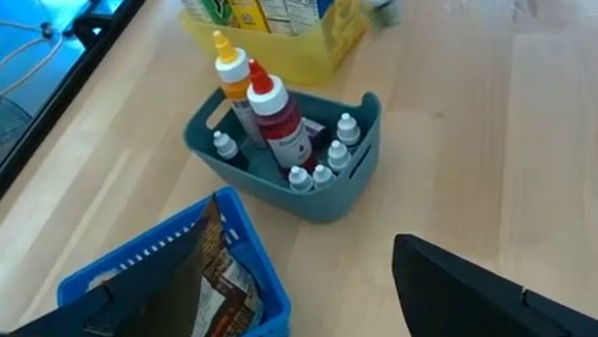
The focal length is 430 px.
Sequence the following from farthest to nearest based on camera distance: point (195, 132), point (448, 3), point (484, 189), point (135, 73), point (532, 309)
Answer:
point (135, 73)
point (448, 3)
point (195, 132)
point (484, 189)
point (532, 309)

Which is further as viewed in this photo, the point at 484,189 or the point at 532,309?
the point at 484,189

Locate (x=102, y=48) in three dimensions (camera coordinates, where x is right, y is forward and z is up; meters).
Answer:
(-0.293, 0.616, 0.179)

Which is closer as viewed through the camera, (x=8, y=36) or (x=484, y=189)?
(x=484, y=189)

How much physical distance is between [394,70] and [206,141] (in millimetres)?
194

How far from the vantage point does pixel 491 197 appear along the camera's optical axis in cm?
32.3

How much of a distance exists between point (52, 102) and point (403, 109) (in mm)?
452

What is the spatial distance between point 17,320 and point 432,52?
46.6 cm

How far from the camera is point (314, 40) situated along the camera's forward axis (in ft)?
1.34

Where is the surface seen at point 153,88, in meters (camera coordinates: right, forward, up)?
(-0.185, 0.529, 0.101)

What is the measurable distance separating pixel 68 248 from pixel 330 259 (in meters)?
0.27

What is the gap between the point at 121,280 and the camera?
0.07 m

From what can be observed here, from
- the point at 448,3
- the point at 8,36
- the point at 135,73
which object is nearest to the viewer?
the point at 448,3

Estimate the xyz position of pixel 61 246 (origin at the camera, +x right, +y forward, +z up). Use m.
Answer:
(-0.240, 0.409, -0.078)

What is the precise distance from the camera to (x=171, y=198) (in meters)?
0.41

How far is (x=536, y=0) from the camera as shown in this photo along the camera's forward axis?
1.419ft

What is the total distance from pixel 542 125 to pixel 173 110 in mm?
364

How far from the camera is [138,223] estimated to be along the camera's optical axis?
0.40 m

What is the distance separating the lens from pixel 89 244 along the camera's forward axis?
39.9 cm

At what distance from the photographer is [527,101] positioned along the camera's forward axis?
0.36 metres

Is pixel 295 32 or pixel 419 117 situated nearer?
pixel 419 117

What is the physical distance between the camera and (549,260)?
28.6 centimetres

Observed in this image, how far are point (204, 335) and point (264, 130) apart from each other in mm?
152
